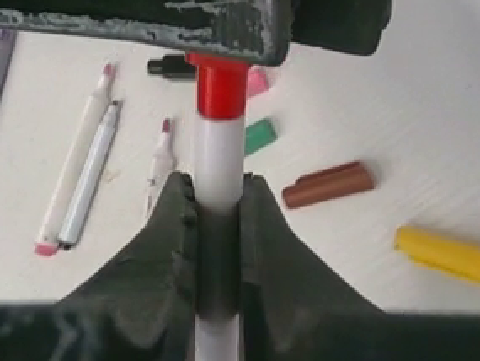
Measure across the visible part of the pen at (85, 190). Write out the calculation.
Actual span ~ 8.3 cm
Edge pixels: (65, 247), (117, 101)
Span in the image = sqrt((117 - 65)**2 + (247 - 101)**2) = 155 px
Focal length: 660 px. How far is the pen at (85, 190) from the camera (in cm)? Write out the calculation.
Distance = focal length * actual span / span in the image = 660 * 8.3 / 155 = 35.3 cm
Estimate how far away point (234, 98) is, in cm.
11.5
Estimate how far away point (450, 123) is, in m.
0.284
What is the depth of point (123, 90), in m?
0.364
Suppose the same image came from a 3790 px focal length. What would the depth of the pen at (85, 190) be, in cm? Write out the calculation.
Distance = focal length * actual span / span in the image = 3790 * 8.3 / 155 = 202.9 cm
